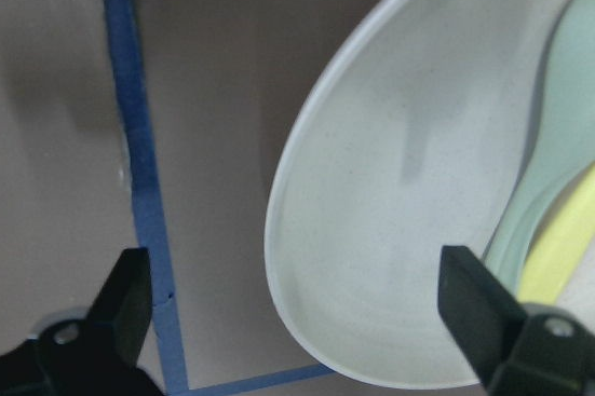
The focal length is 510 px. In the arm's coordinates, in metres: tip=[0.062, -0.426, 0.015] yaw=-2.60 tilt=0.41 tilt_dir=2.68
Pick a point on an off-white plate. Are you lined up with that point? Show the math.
Off-white plate: at (402, 161)
Where the gripper would land: (291, 252)
Offset right in the image ≈ 0.044 m
Offset up in the image ≈ 0.017 m
Image right, in the arm's axes = (cos(yaw), sin(yaw)) = (cos(-2.60), sin(-2.60)) = (-0.857, -0.516)
Image up, in the arm's axes = (-sin(yaw), cos(yaw)) = (0.516, -0.857)
Move = offset right · image right + offset up · image up = 0.044 · (-0.857, -0.516) + 0.017 · (0.516, -0.857) = (-0.029, -0.037) m
Target = tip + move = (0.062, -0.426) + (-0.029, -0.037) = (0.033, -0.463) m
Distance to move = √((-0.029)² + (-0.037)²) = 0.047 m
Lined up (within 0.02 m)? 0.047 ≥ 0.02, so no
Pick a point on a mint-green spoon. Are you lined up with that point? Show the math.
Mint-green spoon: at (565, 147)
Where the gripper would land: (291, 252)
Offset right in the image ≈ 0.099 m
Offset up in the image ≈ 0.021 m
Image right, in the arm's axes = (cos(yaw), sin(yaw)) = (cos(-2.60), sin(-2.60)) = (-0.857, -0.516)
Image up, in the arm's axes = (-sin(yaw), cos(yaw)) = (0.516, -0.857)
Move = offset right · image right + offset up · image up = 0.099 · (-0.857, -0.516) + 0.021 · (0.516, -0.857) = (-0.074, -0.069) m
Target = tip + move = (0.062, -0.426) + (-0.074, -0.069) = (-0.012, -0.495) m
Distance to move = √((-0.074)² + (-0.069)²) = 0.101 m
Lined up (within 0.02 m)? 0.101 ≥ 0.02, so no
